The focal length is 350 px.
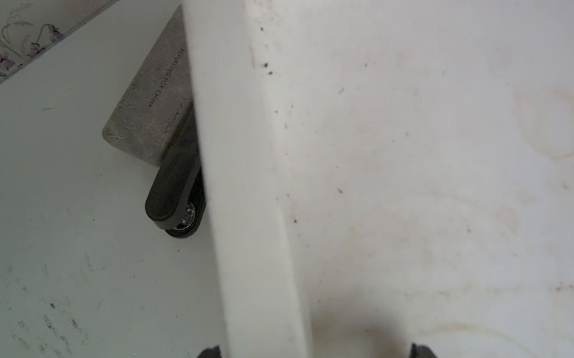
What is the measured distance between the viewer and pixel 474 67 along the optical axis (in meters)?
0.114

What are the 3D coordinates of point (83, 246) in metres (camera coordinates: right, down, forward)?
(-0.198, 0.062, 0.361)

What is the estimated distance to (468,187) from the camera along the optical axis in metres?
0.105

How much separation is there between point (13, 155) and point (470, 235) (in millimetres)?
447

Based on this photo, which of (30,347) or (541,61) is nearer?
(541,61)

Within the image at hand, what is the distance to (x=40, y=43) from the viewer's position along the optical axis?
432 mm

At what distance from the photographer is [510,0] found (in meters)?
0.118

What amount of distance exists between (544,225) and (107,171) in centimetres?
38.3

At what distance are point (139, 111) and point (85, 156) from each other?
8.2 centimetres

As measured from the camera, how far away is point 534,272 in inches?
3.89

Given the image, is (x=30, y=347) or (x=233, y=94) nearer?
(x=233, y=94)

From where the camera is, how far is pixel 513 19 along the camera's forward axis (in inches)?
4.60

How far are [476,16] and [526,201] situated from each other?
0.064 m

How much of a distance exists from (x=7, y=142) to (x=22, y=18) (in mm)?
129

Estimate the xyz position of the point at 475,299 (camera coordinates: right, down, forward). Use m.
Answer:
(0.056, 0.033, 0.098)

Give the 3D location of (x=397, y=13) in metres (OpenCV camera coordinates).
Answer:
(0.040, -0.056, 0.120)

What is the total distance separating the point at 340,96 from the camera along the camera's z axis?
0.114 meters

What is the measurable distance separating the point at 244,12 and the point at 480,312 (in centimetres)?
10.6

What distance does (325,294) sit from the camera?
3.92 inches

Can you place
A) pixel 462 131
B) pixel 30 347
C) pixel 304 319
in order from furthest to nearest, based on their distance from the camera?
pixel 30 347 > pixel 462 131 > pixel 304 319

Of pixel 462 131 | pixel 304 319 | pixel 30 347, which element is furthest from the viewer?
pixel 30 347

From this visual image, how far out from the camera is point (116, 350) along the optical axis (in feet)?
1.105

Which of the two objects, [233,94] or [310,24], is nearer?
[233,94]
